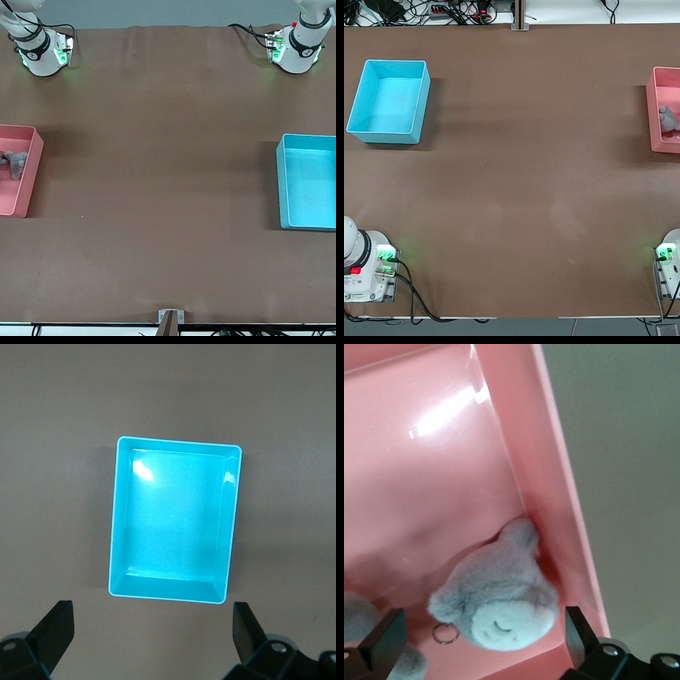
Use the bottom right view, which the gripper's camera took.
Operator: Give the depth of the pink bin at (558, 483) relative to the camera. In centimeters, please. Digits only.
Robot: 16.9
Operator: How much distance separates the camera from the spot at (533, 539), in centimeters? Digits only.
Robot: 23.3
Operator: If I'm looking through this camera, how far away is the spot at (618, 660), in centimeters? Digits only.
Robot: 9.9
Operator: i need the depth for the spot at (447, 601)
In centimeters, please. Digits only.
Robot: 18.4
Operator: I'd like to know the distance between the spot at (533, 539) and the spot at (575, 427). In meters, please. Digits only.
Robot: 0.100
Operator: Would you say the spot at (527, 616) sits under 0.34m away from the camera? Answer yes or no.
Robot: Yes
